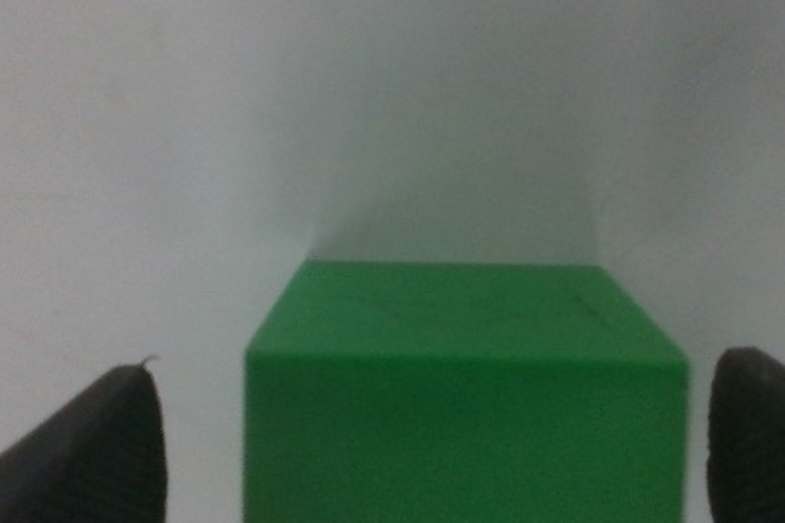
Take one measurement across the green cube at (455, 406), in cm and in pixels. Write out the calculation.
Actual size ≈ 5.9 cm
Edges: (246, 406), (686, 406)
Size in the image = 686 - 246 = 440 px
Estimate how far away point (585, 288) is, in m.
0.153
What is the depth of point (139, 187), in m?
0.159
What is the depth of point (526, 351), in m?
0.114
